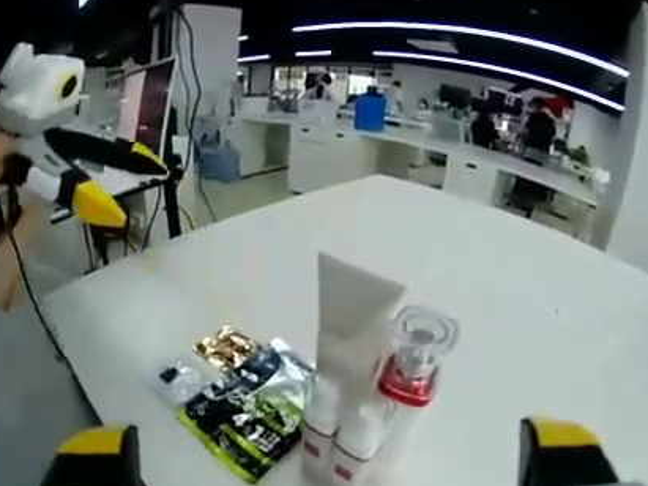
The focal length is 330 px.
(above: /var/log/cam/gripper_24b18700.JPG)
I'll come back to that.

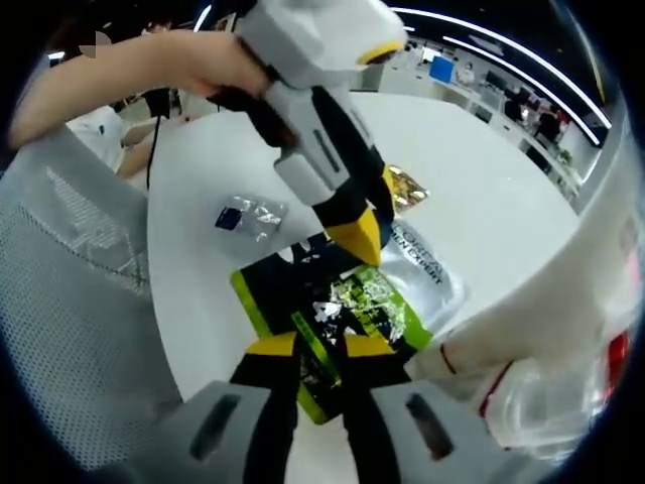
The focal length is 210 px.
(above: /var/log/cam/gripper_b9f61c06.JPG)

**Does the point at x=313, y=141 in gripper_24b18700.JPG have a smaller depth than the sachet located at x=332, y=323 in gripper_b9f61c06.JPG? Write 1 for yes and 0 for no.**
0

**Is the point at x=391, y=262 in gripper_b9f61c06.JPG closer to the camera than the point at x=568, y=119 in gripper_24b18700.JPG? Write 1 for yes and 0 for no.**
1

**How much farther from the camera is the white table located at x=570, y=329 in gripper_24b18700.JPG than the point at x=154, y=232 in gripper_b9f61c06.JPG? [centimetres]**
28 cm

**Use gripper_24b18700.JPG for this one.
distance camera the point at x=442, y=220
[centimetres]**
85 cm

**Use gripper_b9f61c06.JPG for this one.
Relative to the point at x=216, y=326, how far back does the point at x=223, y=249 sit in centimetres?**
4 cm

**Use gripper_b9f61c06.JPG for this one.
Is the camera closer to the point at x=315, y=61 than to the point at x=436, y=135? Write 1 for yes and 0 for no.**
1

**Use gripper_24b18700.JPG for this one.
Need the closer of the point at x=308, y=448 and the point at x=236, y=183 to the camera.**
The point at x=308, y=448

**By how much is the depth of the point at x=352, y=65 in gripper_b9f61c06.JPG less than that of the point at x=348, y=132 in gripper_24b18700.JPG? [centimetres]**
267 cm

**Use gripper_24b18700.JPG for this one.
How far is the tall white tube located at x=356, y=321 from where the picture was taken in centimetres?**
20 cm

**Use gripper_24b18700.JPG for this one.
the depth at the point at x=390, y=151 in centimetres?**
316 cm

